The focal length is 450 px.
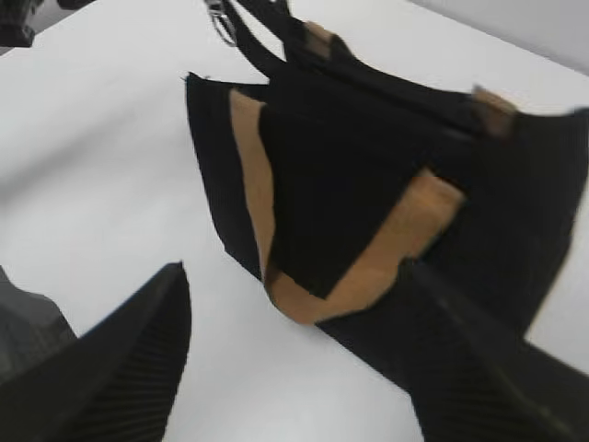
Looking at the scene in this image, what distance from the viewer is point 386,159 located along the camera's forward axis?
0.245 meters

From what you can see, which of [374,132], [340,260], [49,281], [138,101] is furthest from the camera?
[138,101]

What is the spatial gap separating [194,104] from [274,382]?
21.7 cm

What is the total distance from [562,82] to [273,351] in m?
0.388

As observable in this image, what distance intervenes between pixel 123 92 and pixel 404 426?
0.482 meters

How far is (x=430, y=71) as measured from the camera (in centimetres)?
49.9

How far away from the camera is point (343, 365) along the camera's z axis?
1.149 ft

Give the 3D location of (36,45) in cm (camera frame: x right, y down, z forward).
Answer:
(-37.4, -22.8, 65.4)

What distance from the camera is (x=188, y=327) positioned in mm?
118

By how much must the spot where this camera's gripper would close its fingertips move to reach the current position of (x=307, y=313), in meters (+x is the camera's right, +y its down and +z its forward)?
(0.010, 0.056, 0.217)

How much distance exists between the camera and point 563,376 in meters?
0.070

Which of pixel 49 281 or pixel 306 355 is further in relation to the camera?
pixel 49 281

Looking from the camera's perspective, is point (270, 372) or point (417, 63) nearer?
point (270, 372)

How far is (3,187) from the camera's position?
0.513 meters

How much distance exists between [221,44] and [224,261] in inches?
12.24

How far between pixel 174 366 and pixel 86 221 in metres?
0.407

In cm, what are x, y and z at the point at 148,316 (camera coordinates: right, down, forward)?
(-2.9, 2.2, 9.0)

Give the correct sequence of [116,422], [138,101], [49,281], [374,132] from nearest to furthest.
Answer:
[116,422] < [374,132] < [49,281] < [138,101]

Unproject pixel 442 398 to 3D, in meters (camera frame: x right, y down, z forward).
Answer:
(0.028, 0.038, 0.089)

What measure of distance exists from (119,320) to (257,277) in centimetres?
31.3

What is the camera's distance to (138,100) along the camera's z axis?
1.818ft

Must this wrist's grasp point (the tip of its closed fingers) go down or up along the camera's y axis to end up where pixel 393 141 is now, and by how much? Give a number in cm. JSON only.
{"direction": "up", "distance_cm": 5.9}

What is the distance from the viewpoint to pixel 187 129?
1.688 feet

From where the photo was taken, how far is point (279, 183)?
0.297m

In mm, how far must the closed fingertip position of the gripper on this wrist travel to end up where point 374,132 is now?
148

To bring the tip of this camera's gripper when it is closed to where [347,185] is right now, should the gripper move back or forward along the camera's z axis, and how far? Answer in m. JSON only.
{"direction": "forward", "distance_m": 0.146}

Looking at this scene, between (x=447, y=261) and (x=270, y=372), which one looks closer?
(x=447, y=261)
